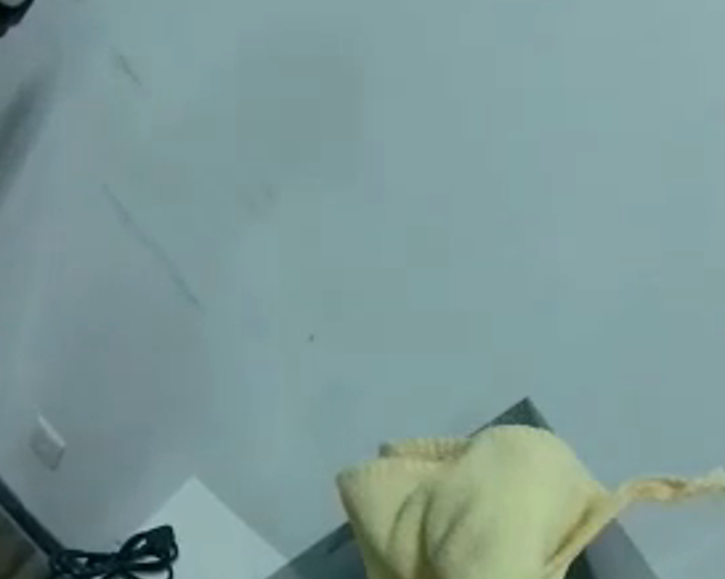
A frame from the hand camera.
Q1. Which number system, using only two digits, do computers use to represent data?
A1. Binary

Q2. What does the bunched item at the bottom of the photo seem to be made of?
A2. It seems to be made of soft fabric.

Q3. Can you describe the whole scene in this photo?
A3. A pale, bluish-grey surface with a few faint marks fills most of the view. At the bottom, a bunched yellow item with a twisted strand trailing to the right lies over a dark, angular object. A coiled black cable and a white, flat-looking corner are at the lower left.

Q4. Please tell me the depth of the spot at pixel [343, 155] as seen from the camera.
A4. 62.8 cm

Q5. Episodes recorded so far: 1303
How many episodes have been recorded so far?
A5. So far, 1303 episodes have been recorded.

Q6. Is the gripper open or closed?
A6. Can't tell; no jaws clearly visible

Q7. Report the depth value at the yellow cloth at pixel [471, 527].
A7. 9.2 cm

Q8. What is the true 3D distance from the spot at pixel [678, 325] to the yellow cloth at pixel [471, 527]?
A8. 66.0 cm

